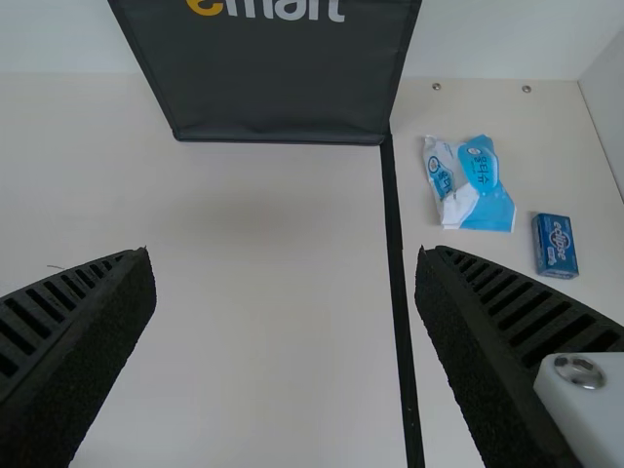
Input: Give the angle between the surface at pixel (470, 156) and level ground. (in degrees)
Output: 15
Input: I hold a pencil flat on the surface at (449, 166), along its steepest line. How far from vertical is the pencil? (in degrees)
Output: 15
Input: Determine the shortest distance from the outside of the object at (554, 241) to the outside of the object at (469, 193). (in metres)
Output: 0.038
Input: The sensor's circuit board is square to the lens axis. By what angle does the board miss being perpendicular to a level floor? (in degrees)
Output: 65
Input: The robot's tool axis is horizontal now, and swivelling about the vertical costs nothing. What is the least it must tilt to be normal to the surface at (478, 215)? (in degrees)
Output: 39
